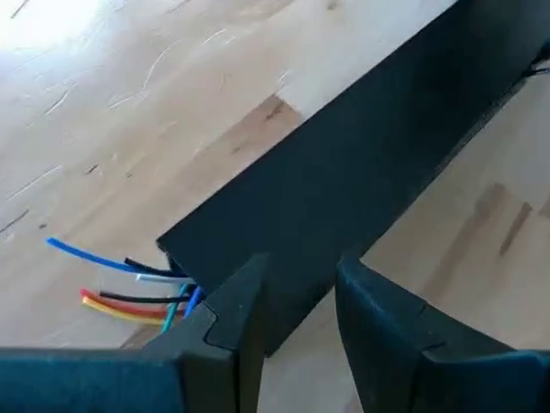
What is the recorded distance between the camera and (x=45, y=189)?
0.173 metres

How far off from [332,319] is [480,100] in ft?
0.452

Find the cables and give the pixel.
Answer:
(150, 299)

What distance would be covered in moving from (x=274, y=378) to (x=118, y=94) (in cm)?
16.8

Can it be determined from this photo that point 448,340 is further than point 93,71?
No

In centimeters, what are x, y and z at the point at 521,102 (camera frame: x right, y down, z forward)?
(18.0, -7.6, 27.5)

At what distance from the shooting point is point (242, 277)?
0.089m

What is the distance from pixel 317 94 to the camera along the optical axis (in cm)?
23.6

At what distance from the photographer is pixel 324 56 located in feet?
0.824

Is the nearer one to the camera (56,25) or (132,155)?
(132,155)

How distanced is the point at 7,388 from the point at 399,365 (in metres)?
0.058

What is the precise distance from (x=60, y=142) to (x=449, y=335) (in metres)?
0.193

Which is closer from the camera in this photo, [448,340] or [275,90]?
[448,340]

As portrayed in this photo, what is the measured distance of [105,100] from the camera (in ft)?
0.659

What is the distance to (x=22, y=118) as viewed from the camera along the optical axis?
7.32 inches

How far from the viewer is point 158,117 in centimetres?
20.4

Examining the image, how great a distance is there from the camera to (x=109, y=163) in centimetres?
18.6

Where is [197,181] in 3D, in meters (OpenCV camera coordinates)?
(-0.040, -0.013, 0.193)
